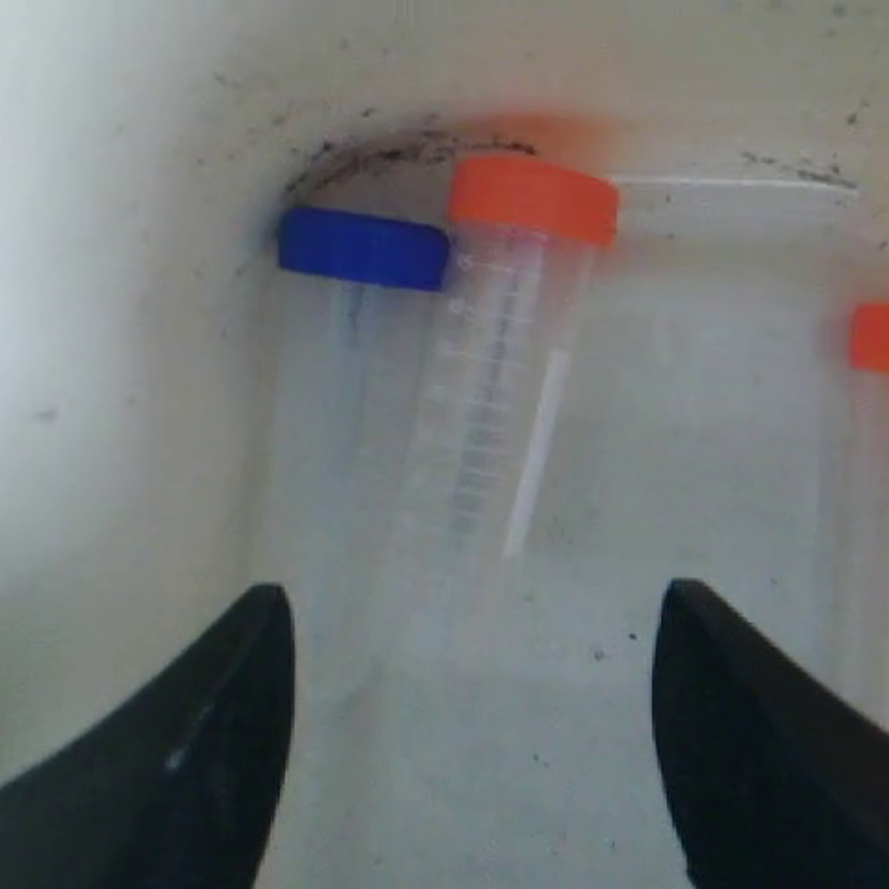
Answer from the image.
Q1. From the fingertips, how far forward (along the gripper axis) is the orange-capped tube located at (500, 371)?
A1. It's 9.2 cm.

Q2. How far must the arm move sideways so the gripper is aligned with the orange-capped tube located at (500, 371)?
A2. From here, 0.7 cm right.

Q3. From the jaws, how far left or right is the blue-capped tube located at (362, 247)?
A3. Approximately 2.2 cm left.

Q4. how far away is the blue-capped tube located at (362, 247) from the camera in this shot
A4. Roughly 18.2 cm.

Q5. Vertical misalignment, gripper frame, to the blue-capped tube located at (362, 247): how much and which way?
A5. The blue-capped tube located at (362, 247) is 3.8 cm up.

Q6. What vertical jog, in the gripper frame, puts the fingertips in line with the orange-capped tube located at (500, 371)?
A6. Shift 0.8 cm up to line up.

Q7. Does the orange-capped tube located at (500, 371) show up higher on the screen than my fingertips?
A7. Yes.

